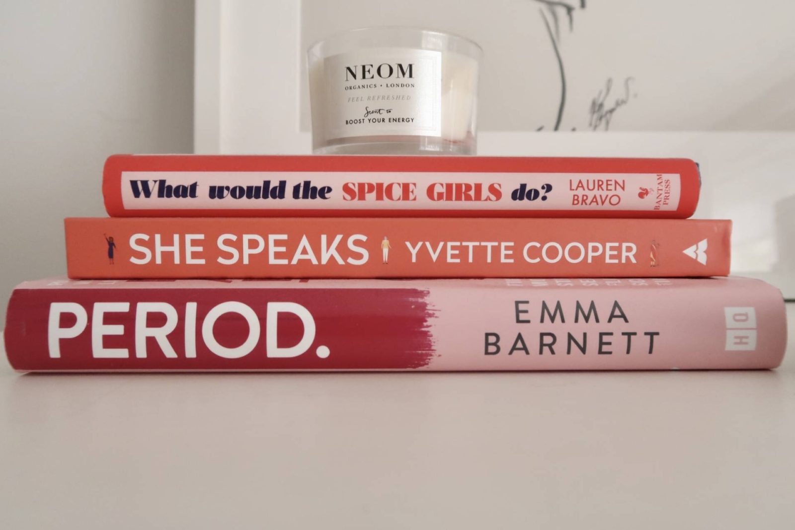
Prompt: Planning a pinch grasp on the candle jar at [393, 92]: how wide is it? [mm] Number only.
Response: 58

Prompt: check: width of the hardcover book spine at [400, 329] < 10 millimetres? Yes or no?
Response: no

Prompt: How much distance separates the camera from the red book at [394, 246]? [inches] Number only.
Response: 8.7

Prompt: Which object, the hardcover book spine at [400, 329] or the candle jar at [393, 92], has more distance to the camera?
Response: candle jar

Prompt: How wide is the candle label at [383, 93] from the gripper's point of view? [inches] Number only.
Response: 1.6

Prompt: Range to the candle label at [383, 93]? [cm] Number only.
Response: 24.3

